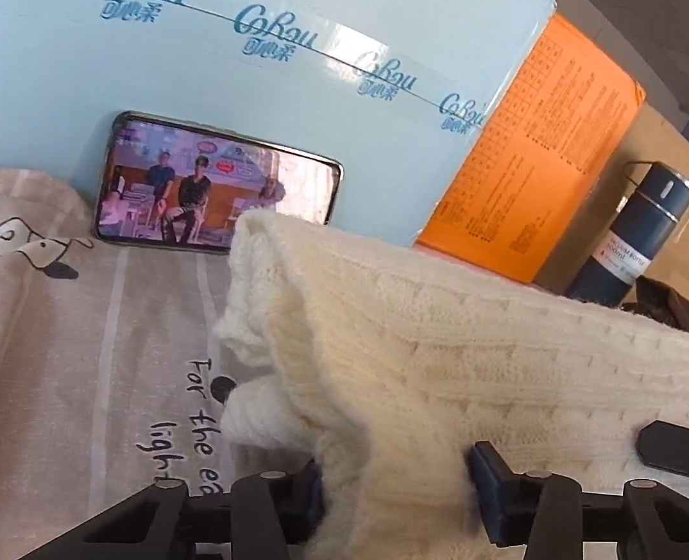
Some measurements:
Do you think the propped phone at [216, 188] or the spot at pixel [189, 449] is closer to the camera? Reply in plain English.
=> Between the propped phone at [216, 188] and the spot at pixel [189, 449], the lens is nearest to the spot at pixel [189, 449].
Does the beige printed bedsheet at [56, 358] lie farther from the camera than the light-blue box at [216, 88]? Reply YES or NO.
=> NO.
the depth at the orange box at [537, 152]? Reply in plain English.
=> The distance between the lens and the orange box at [537, 152] is 458 mm.
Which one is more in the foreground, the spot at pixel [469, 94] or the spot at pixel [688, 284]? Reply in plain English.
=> The nearer to the camera, of the spot at pixel [469, 94] and the spot at pixel [688, 284], is the spot at pixel [469, 94].
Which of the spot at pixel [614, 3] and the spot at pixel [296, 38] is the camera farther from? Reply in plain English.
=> Of the spot at pixel [614, 3] and the spot at pixel [296, 38], the more remote from the camera is the spot at pixel [614, 3].
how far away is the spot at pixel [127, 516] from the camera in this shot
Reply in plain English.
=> The spot at pixel [127, 516] sits 77 mm from the camera.
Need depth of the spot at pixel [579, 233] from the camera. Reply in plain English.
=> Judging by eye, the spot at pixel [579, 233] is 521 mm from the camera.
